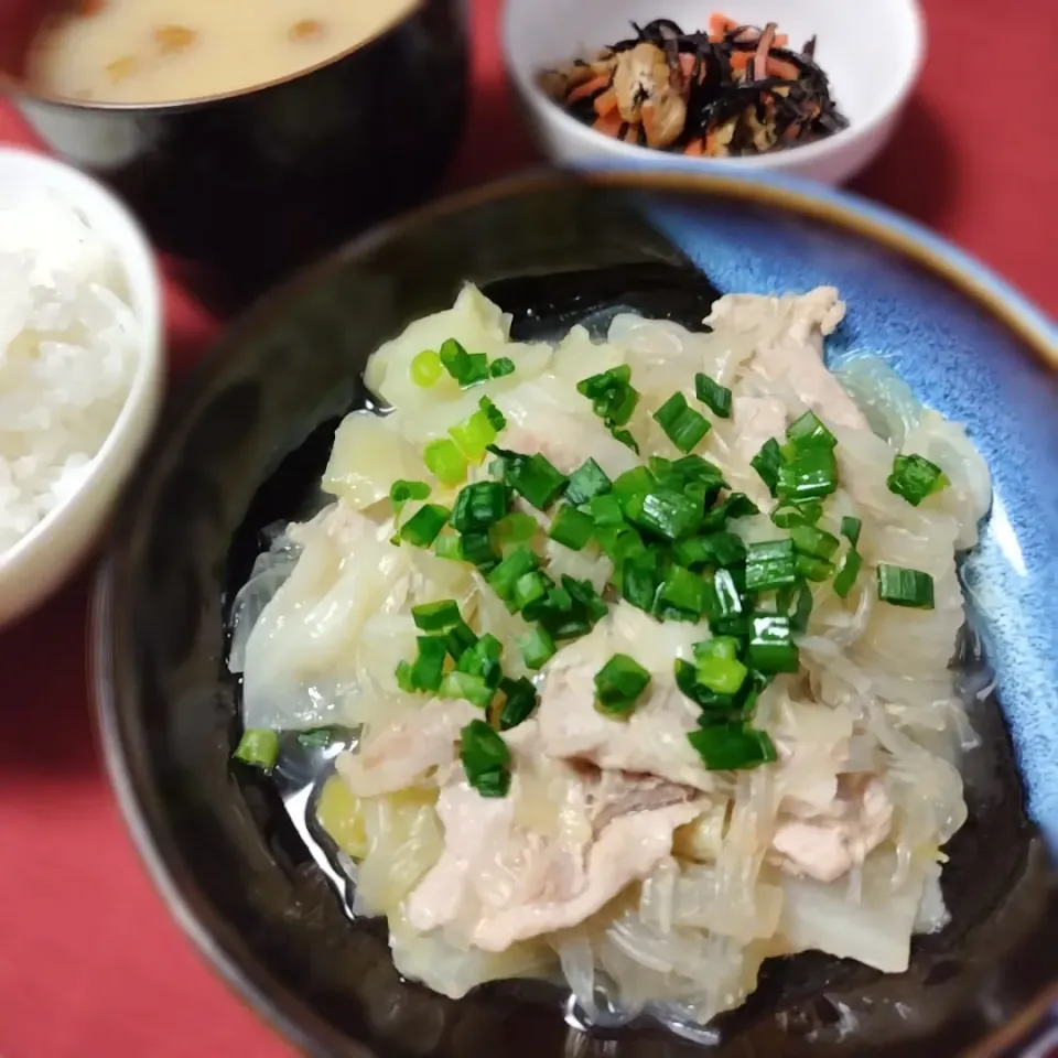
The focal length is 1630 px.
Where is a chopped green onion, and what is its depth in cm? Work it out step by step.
Location: (732, 747)
Endpoints: (688, 741), (777, 754)
Span in pixels = sqrt((777 - 688)^2 + (754 - 741)^2) = 90 px
Physical span: about 1.6 cm
Depth = focal length * physical span / span in pixels = 1630 * 1.6 / 90 = 29.0 cm
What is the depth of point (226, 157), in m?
0.329
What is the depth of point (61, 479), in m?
0.341
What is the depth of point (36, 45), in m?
0.373
